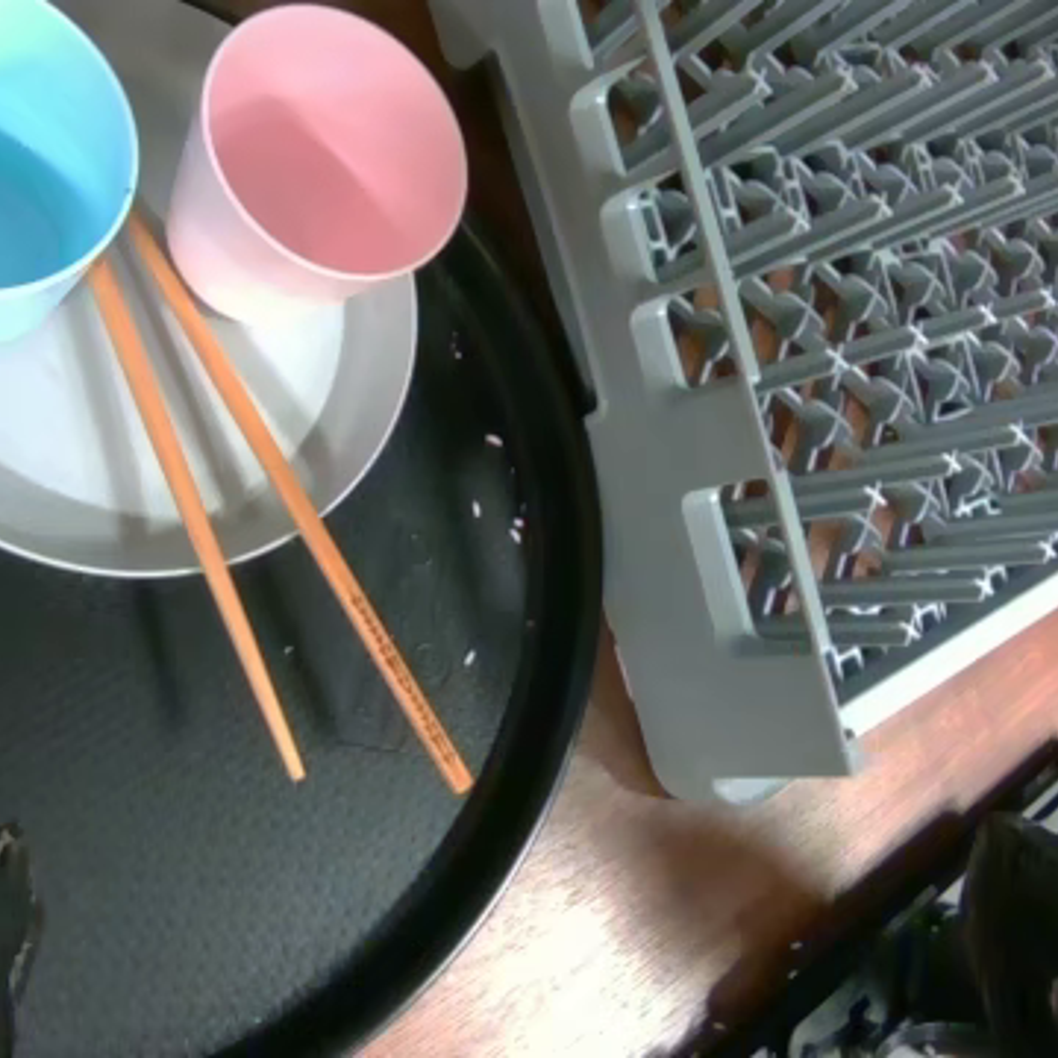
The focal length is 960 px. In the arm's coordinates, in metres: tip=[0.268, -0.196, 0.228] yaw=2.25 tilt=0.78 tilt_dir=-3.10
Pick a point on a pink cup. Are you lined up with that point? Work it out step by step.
Pink cup: at (318, 186)
Spot straight below the gripper: (113, 730)
Error right in the image ≈ 0.046 m
Error up in the image ≈ 0.178 m
Image right, in the arm's axes = (cos(yaw), sin(yaw)) = (cos(2.25), sin(2.25)) = (-0.628, 0.778)
Image up, in the arm's axes = (-sin(yaw), cos(yaw)) = (-0.778, -0.628)
Move = error right × image right + error up × image up = 0.046 × (-0.628, 0.778) + 0.178 × (-0.778, -0.628) = (-0.167, -0.076) m
New position = tip + move = (0.268, -0.196) + (-0.167, -0.076) = (0.101, -0.272) m
Length of the move = √((-0.167)² + (-0.076)²) = 0.183 m
Lined up (within 0.02 m)? 0.183 ≥ 0.02, so no
